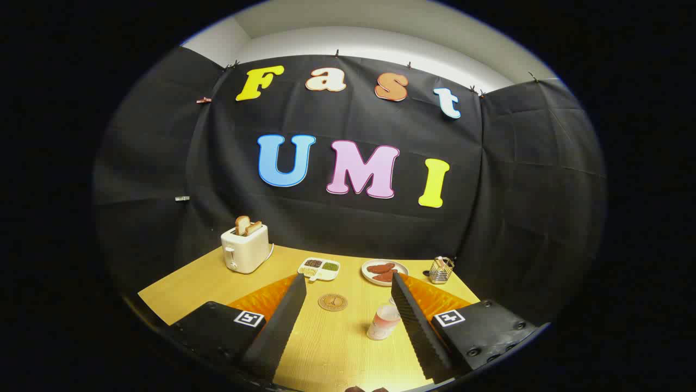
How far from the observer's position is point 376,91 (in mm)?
851

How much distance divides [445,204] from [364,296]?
30.39 inches

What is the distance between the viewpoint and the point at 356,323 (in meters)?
0.386

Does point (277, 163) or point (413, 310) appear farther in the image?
point (277, 163)

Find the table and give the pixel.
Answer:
[196, 286]

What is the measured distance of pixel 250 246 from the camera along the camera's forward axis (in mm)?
556

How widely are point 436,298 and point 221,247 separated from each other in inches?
38.21

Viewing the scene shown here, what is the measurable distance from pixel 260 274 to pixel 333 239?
464mm

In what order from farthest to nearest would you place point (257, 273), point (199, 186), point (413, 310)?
1. point (199, 186)
2. point (257, 273)
3. point (413, 310)

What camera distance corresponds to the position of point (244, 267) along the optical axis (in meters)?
0.531

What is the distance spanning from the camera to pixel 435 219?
38.54 inches

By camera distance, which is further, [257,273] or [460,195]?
[460,195]

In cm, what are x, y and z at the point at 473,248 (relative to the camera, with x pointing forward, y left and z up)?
(98.2, -82.9, -35.7)

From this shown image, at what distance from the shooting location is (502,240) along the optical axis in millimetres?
791

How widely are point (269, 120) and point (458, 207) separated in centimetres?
129.2

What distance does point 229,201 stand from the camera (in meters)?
0.884

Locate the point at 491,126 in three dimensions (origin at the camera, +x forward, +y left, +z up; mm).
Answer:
(851, -990, 628)

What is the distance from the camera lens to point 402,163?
923 millimetres
